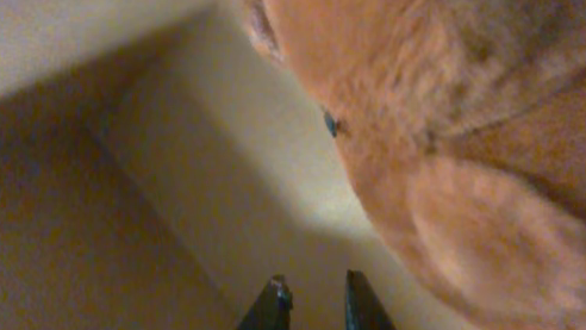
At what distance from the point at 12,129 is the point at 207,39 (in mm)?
74

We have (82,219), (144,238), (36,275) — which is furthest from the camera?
(144,238)

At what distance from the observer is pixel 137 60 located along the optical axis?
0.481ft

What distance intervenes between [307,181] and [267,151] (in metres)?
0.021

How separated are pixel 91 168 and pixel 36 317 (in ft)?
0.217

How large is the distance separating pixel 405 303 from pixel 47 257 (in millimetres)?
136

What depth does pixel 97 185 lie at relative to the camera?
163 mm

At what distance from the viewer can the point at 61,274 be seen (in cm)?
13.0

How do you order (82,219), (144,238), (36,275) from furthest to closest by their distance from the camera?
1. (144,238)
2. (82,219)
3. (36,275)

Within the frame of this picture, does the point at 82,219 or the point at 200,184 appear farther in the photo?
the point at 200,184

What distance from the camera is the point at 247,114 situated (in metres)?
0.158

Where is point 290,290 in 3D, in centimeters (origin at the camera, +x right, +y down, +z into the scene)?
(-0.1, 5.6, 17.5)

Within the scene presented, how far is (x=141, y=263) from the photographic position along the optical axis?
0.159 metres

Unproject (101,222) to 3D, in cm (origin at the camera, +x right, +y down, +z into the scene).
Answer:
(-7.5, 2.3, 15.6)

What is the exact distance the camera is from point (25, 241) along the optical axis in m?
0.124

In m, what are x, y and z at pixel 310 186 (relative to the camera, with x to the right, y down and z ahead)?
(0.007, 0.009, 0.161)

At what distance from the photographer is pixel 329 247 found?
166 mm

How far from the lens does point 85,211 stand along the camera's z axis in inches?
5.96

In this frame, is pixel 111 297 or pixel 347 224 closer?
pixel 111 297

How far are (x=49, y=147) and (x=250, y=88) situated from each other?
8.1 cm

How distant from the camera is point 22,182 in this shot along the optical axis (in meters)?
0.133

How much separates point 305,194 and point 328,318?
59 millimetres

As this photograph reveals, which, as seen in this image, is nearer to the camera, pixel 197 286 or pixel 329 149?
pixel 329 149
